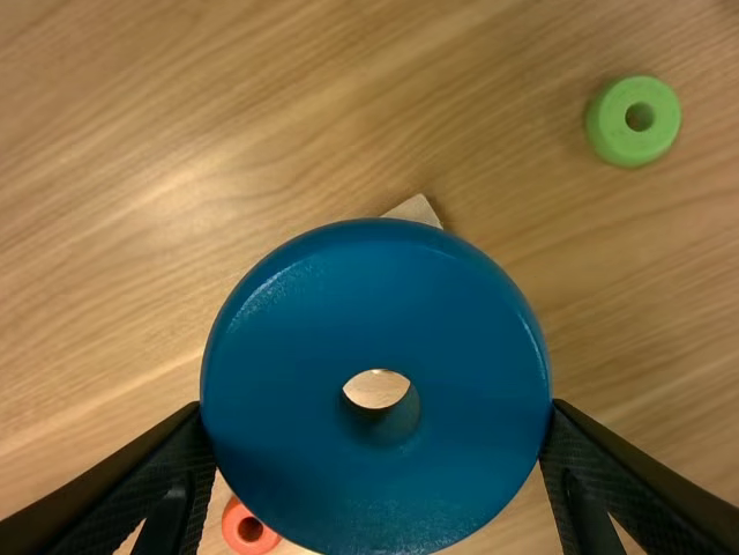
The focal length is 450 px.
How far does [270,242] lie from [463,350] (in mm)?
241

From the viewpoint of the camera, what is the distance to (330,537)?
86 mm

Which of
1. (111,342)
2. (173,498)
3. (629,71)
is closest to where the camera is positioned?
(173,498)

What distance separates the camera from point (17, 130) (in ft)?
0.992

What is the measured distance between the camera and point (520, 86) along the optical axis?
0.945 feet

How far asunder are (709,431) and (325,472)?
0.323 m

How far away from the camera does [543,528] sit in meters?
0.307

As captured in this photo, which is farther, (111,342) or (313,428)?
(111,342)

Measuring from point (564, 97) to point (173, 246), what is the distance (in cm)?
27.4

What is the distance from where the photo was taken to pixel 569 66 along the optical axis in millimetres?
286

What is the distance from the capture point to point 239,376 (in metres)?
0.079

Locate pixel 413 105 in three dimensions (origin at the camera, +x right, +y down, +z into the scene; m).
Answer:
(0.026, -0.110, 0.291)

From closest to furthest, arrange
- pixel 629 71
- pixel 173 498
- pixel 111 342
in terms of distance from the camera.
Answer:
pixel 173 498 < pixel 629 71 < pixel 111 342

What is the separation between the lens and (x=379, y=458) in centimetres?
8.4

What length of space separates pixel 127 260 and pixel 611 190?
32.5cm

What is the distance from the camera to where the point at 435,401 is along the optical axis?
8.0 centimetres

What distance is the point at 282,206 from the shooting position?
29.9 cm

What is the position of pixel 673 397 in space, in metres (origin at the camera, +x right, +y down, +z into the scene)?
(0.200, 0.081, 0.297)

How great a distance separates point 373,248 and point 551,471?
0.050m

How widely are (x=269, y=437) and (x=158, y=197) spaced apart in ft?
0.874

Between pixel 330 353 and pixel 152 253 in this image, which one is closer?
pixel 330 353

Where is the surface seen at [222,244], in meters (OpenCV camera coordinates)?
(-0.101, -0.021, 0.303)

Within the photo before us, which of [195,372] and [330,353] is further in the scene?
[195,372]
